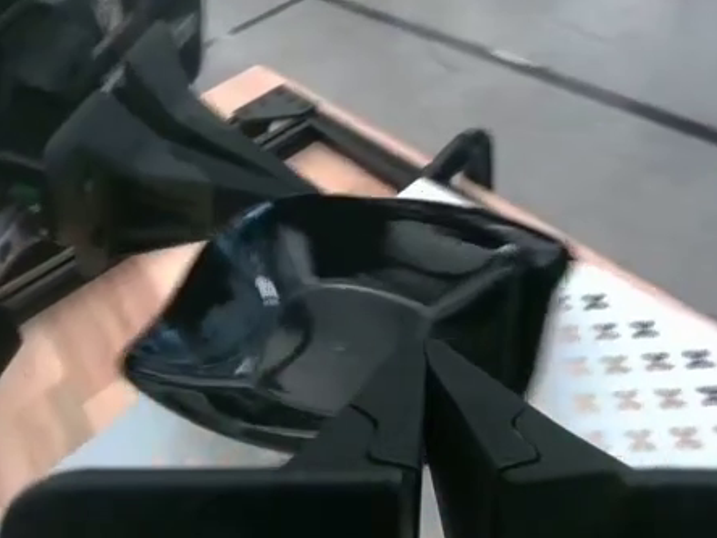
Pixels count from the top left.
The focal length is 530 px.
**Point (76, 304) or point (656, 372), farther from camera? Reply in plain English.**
That would be point (76, 304).

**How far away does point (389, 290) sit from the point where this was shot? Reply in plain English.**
0.154 metres or so.

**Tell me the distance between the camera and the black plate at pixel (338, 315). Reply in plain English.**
The black plate at pixel (338, 315) sits about 0.153 metres away.

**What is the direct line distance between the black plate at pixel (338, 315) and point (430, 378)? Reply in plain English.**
I get 0.068 metres.

